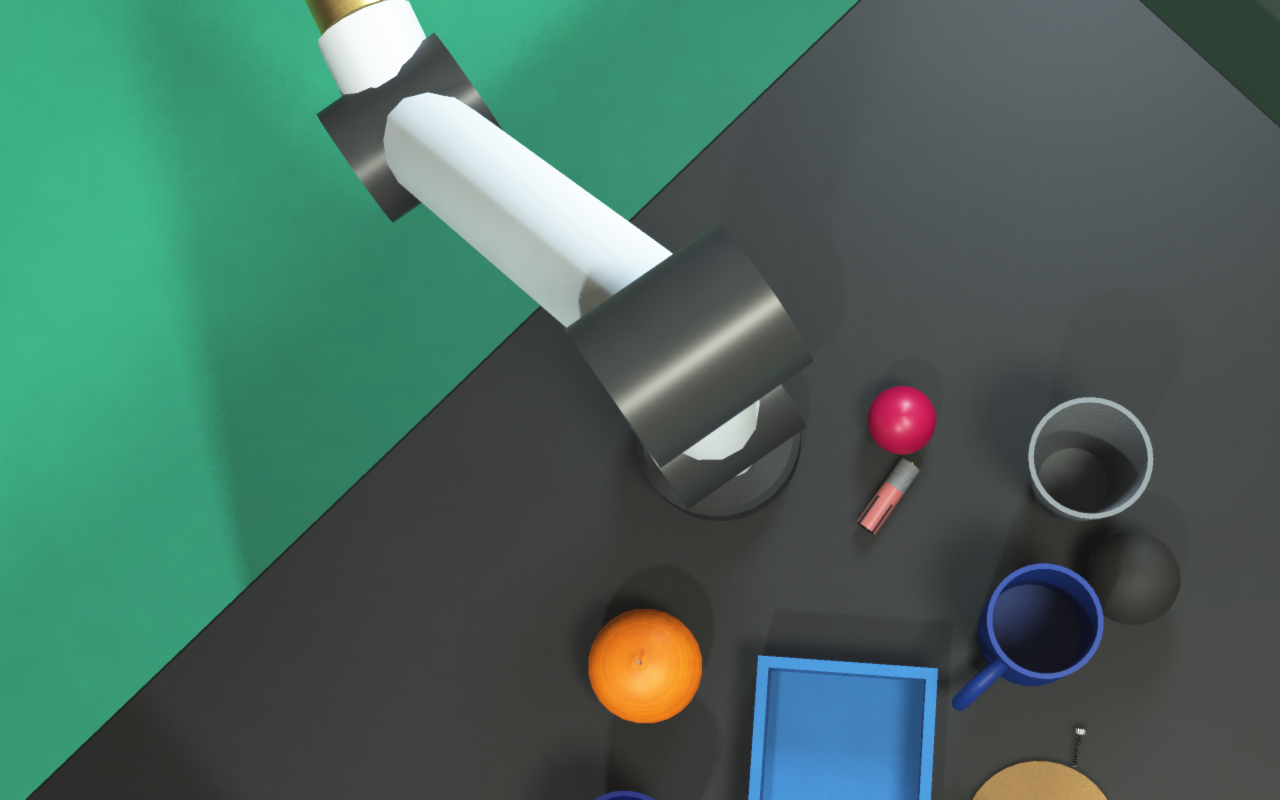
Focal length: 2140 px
Q: For this image, determine the depth of point (605, 695). In m, please. Return JSON.
A: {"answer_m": 1.30}
Q: How far off is the mug at (1035, 630) from whoever took this picture (m)? Return JSON.
A: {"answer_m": 1.33}
Q: How far is the ball at (901, 420) from point (295, 9) (m)? Return JSON.
A: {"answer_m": 1.28}
Q: How far back from the lens is the battery at (888, 496) (m)? Return JSON.
A: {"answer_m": 1.34}
Q: Need depth of the cup at (1089, 460) from the camera. In m, please. Return JSON.
A: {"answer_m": 1.34}
Q: depth from camera for the ball at (901, 420)
In m, please. Return JSON.
A: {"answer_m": 1.32}
Q: Please tell me the depth of point (1015, 362) as seen from the camera. In m, please. Return JSON.
A: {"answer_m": 1.36}
Q: Range to point (598, 684) (m)? Return JSON.
A: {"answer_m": 1.30}
